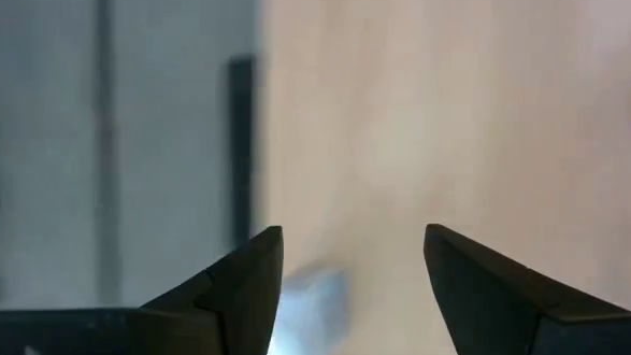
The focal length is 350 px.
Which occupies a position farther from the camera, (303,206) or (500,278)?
(303,206)

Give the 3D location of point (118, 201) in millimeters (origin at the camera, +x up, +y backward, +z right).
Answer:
(-88, -1257, -708)

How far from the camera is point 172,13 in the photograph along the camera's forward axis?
1.14 m

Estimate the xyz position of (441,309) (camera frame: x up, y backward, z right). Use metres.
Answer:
(-0.036, -0.093, 0.034)

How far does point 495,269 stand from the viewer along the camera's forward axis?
7.2 centimetres

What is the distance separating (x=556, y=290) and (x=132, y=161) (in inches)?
53.34

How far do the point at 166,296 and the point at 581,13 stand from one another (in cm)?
24.5

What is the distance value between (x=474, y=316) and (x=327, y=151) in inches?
6.92

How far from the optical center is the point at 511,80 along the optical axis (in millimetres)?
202

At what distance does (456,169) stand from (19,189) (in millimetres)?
1799

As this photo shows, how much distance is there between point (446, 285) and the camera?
8.9 cm

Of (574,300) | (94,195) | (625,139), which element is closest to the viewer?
(574,300)

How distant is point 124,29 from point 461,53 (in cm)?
133.4

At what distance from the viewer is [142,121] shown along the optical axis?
3.953ft

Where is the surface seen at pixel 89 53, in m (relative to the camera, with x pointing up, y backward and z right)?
(0.454, -1.282, -0.827)

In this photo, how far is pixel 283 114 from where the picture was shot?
9.95 inches

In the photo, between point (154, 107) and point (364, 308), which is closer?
point (364, 308)

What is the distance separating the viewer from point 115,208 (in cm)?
126.4

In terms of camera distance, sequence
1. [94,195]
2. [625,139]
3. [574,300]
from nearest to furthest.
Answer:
1. [574,300]
2. [625,139]
3. [94,195]

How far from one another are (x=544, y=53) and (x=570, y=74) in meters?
0.02

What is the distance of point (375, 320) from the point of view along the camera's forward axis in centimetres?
23.3

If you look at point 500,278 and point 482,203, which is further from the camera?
point 482,203

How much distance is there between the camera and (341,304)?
24.1 cm
